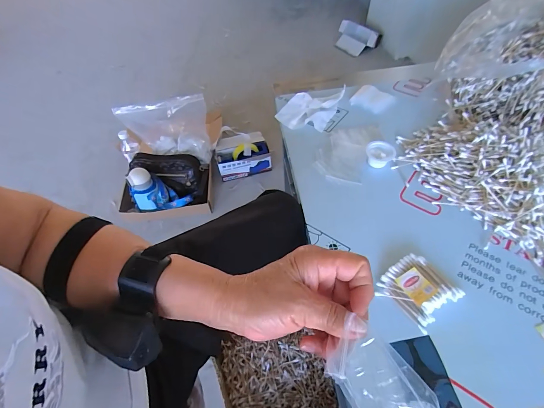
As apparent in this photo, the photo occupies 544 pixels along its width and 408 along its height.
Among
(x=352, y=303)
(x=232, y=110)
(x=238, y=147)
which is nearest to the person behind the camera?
(x=352, y=303)

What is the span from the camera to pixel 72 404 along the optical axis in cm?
19.1

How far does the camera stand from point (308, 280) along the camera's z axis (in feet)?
0.721

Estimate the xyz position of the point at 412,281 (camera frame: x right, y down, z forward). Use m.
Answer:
(0.199, 0.110, 0.405)

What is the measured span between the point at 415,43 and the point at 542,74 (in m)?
1.305

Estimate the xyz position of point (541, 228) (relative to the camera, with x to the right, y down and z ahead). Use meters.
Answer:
(0.409, 0.038, 0.436)

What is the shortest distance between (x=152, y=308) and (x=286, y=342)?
1.873 ft

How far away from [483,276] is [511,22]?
458 mm

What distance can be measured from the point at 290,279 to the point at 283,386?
58.8 centimetres

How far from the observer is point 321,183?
552 millimetres

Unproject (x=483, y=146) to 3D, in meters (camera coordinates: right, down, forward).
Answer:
(0.362, -0.099, 0.491)

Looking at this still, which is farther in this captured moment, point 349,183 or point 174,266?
point 349,183

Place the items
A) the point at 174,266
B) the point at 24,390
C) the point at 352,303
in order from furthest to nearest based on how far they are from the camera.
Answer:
the point at 174,266 > the point at 352,303 > the point at 24,390

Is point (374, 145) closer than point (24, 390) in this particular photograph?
No

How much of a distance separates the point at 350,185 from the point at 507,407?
1.197ft

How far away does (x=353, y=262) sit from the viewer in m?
0.223

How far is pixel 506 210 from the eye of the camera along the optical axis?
1.497ft

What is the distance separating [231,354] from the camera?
0.718 m

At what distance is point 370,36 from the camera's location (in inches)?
64.88

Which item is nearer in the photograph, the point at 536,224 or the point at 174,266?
the point at 174,266

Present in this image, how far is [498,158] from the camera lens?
18.58 inches

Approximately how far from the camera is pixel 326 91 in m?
0.718

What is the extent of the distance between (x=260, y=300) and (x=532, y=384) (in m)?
0.377
